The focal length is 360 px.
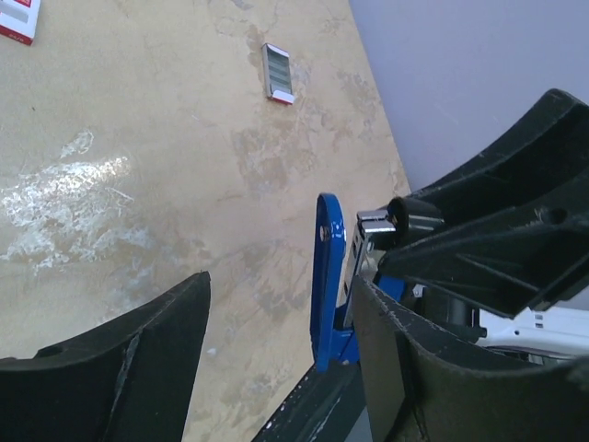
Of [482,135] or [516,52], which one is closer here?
[516,52]

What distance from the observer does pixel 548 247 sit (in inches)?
6.66

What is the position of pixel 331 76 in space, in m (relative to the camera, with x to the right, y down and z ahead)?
(0.050, -0.233, 0.567)

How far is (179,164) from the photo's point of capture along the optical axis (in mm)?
350

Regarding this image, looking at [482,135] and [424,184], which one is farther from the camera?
[424,184]

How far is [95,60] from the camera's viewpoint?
11.94 inches

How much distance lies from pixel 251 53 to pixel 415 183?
17.38 inches

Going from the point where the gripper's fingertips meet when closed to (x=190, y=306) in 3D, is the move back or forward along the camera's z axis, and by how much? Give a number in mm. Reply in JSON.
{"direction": "back", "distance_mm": 28}

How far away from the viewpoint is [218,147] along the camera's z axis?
1.270 ft

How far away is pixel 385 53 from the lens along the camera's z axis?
67.0 cm

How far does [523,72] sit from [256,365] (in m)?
0.587

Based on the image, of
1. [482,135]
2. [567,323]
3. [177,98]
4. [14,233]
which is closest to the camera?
[14,233]

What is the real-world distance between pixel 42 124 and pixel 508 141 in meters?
0.319

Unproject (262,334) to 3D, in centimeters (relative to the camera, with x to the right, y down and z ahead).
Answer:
(-4.2, 12.3, 39.9)

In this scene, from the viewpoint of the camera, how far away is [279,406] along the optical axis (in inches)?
15.85

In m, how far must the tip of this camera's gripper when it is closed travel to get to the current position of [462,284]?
0.105

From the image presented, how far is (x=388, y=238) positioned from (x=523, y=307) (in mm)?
83

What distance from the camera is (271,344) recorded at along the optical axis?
40.5 centimetres

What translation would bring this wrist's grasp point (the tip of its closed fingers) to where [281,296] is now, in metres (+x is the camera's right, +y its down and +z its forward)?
(-0.015, 0.061, 0.279)

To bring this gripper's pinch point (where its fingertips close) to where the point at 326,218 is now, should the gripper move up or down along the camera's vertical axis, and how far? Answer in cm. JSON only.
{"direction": "up", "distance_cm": 2.7}

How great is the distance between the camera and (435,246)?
0.574 ft

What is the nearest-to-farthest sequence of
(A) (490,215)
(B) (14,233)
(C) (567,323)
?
(A) (490,215) < (B) (14,233) < (C) (567,323)

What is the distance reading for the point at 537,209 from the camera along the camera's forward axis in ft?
0.538

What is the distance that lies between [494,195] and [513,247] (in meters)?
0.029

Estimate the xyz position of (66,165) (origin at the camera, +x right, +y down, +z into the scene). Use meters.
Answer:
(-0.183, -0.046, 0.278)

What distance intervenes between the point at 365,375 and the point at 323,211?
0.084 meters

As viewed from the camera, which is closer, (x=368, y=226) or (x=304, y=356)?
(x=368, y=226)
